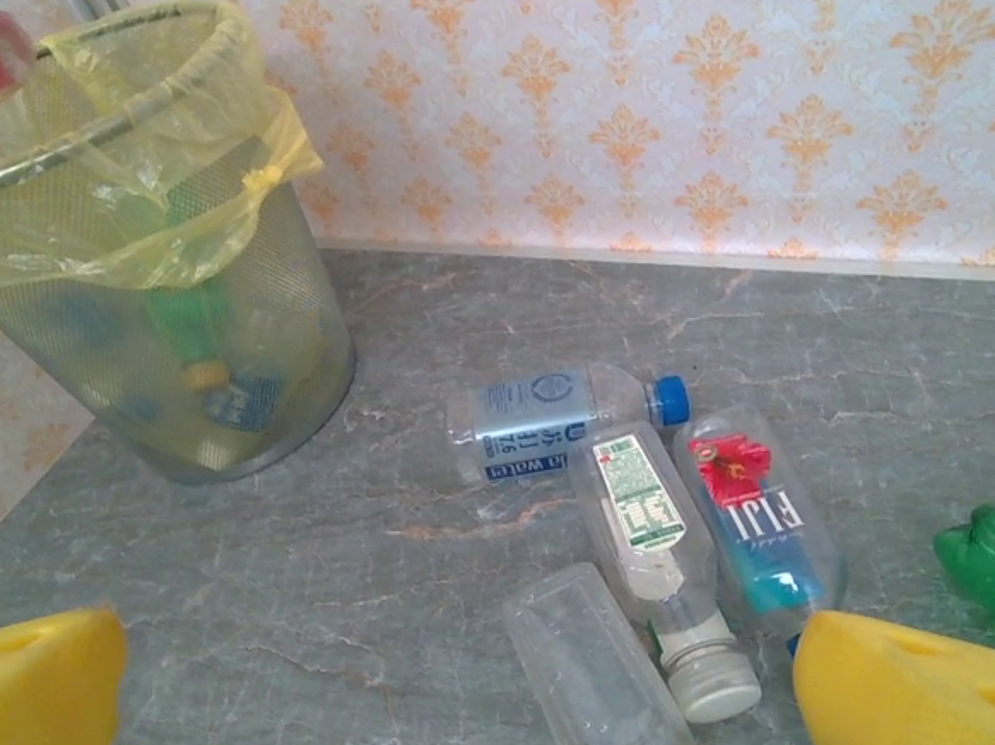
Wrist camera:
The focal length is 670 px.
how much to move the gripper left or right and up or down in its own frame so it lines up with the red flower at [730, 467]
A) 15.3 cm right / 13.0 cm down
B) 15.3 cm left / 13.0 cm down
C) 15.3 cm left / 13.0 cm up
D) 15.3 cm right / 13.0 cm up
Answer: A
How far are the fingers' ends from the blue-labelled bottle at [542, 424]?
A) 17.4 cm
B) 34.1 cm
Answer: B
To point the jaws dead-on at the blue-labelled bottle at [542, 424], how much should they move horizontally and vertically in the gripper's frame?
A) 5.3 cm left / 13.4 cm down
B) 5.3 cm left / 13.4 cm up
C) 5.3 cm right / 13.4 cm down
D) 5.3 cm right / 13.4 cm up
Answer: C
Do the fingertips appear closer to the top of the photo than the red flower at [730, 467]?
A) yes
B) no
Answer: B
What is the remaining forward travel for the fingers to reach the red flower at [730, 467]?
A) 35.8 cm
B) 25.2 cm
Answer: B
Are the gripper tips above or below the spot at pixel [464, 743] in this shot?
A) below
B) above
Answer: B
